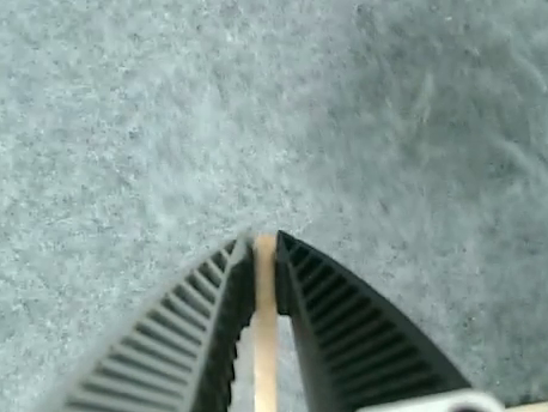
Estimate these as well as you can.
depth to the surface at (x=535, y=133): 218 millimetres
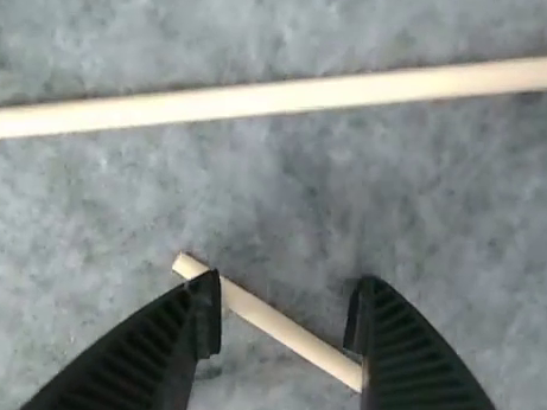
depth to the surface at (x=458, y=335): 131 millimetres
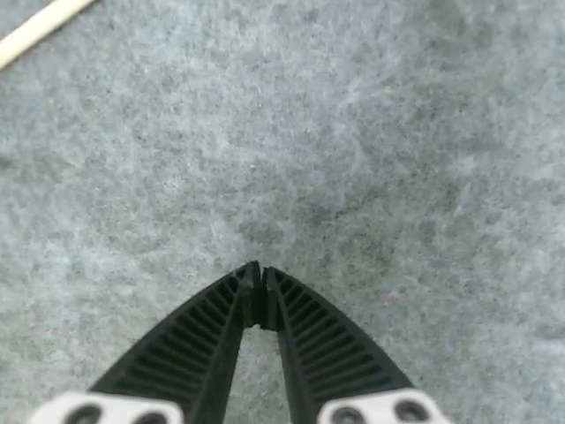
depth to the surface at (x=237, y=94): 131 millimetres
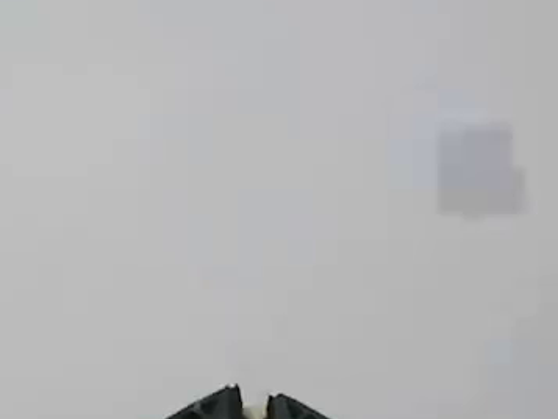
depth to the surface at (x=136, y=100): 510 millimetres
